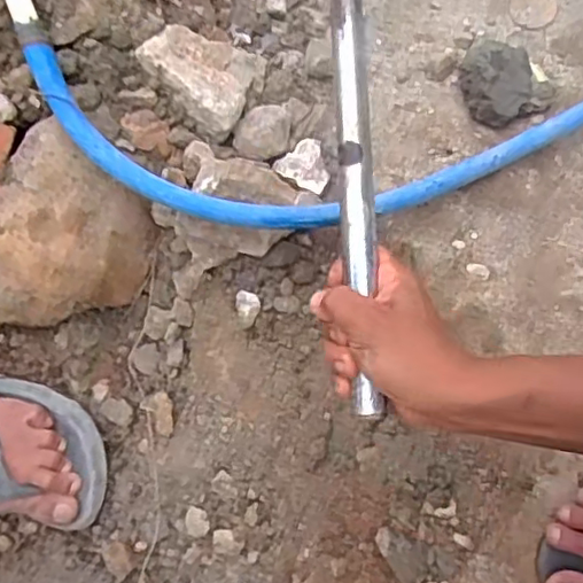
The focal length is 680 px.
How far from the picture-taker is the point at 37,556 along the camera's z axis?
0.741m

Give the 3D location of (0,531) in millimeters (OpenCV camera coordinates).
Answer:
(-288, 237, 738)

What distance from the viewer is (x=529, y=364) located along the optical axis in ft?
1.404

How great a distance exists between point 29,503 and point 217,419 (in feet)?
0.638

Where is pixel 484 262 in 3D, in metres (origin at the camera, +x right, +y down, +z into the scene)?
(0.198, -0.030, 0.679)

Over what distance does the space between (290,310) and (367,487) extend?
186 mm

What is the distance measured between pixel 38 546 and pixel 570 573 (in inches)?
20.23

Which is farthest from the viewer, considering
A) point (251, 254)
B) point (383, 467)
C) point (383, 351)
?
point (251, 254)

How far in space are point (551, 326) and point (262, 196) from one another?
1.029 feet

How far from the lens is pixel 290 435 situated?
0.665 metres

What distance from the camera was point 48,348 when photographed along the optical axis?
741mm

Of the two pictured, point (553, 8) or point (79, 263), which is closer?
point (79, 263)

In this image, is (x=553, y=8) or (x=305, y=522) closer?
(x=305, y=522)

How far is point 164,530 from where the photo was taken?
712 mm

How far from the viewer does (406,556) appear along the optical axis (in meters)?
0.601

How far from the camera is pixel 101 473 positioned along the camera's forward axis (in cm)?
70.8

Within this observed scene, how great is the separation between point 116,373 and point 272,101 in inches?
13.20

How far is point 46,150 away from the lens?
67.5cm

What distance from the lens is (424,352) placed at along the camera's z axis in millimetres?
428

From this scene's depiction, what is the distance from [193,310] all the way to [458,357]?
1.189 feet

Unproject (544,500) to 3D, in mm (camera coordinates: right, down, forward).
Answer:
(223, 183, 600)

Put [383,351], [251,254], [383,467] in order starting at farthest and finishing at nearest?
[251,254]
[383,467]
[383,351]
